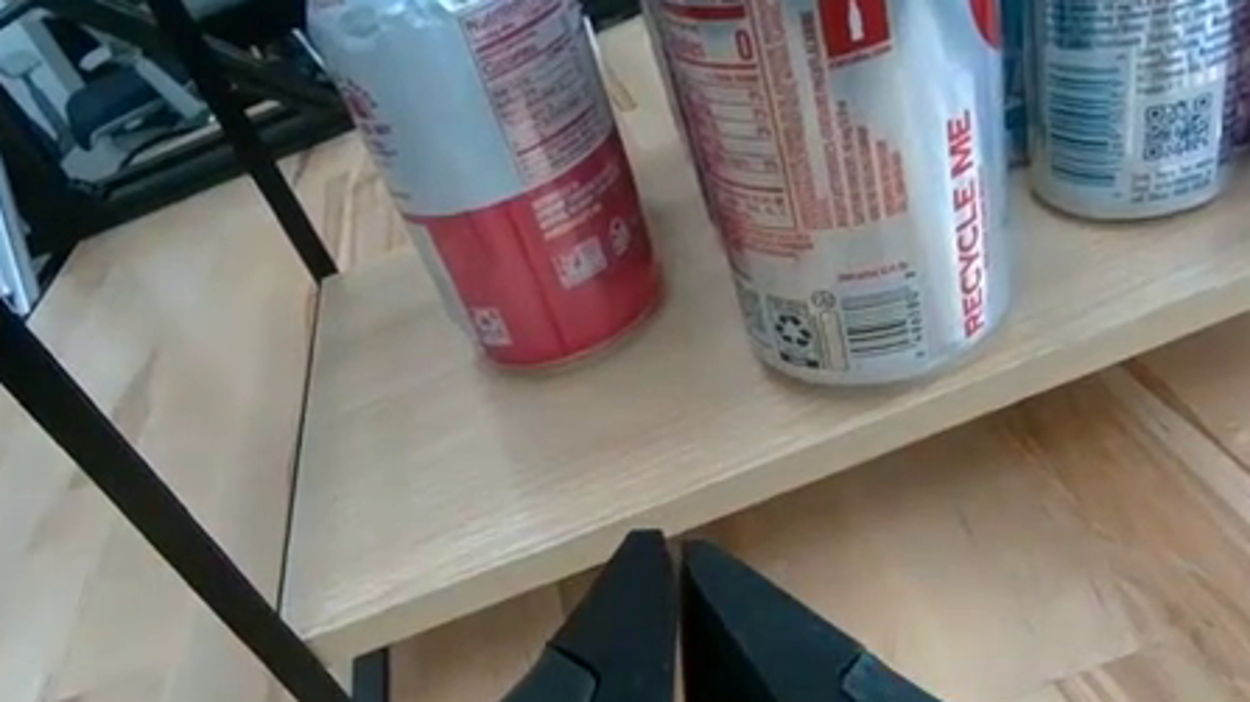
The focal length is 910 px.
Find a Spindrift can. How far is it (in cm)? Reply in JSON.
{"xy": [829, 26], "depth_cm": 15.8}
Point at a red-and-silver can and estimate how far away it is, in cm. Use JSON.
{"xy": [451, 37], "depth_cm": 20.3}
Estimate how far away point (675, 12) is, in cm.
17.4
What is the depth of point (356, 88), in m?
0.217
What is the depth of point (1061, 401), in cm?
25.7
